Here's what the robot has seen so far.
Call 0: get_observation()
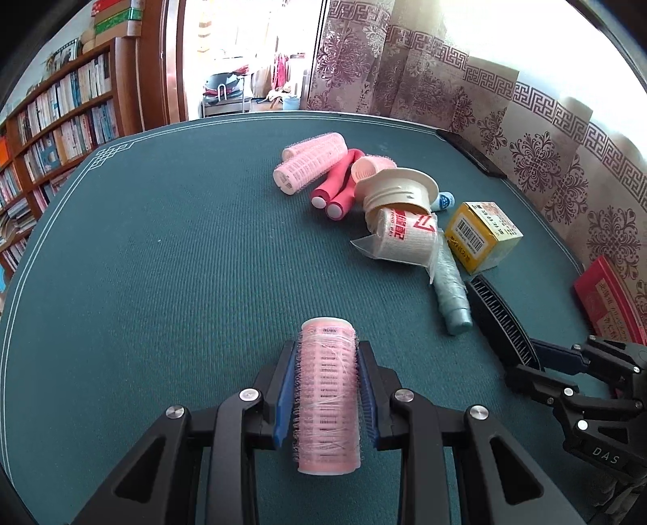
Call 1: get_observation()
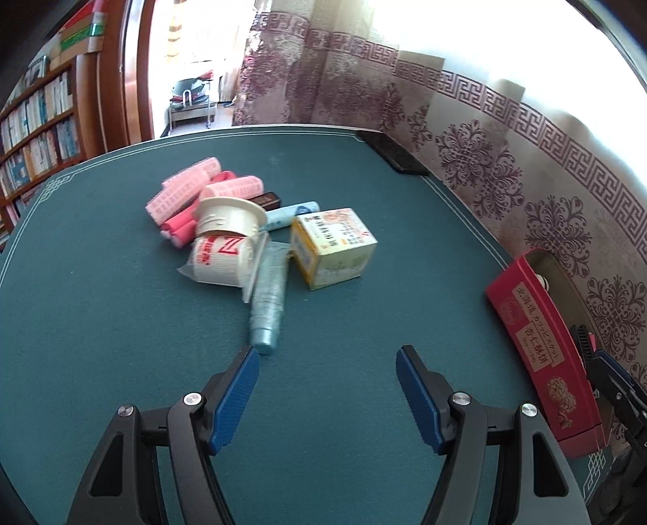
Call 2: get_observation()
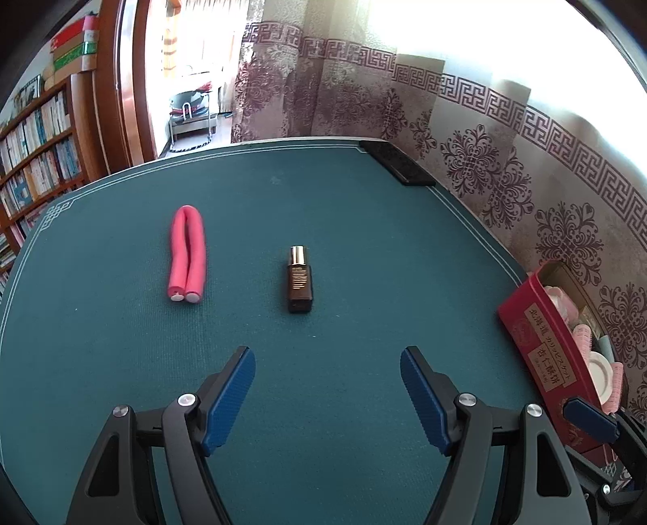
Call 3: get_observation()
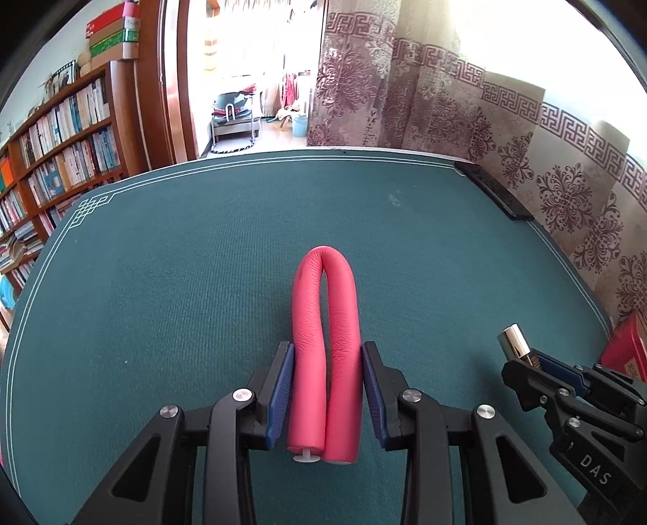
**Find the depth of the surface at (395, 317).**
approx. 17.3 cm

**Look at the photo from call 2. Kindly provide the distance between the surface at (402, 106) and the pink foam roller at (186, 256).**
approx. 55.5 cm

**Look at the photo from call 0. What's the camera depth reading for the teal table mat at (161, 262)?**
approx. 15.1 cm

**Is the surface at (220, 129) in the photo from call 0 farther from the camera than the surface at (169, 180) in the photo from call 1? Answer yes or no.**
yes

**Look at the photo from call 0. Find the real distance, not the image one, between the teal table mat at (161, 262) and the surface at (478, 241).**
approx. 24.2 cm

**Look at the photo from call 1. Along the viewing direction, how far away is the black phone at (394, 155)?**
approx. 41.0 cm

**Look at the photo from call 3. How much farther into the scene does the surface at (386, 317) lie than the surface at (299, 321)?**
approx. 5.4 cm

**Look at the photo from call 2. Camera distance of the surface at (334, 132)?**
approx. 48.0 cm

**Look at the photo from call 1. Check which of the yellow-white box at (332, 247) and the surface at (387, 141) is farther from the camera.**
the surface at (387, 141)

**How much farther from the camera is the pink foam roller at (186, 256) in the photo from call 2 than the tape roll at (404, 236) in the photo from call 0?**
5.2 cm

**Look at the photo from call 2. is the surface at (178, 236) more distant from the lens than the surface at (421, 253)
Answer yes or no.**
no

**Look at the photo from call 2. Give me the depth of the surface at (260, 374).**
approx. 16.7 cm

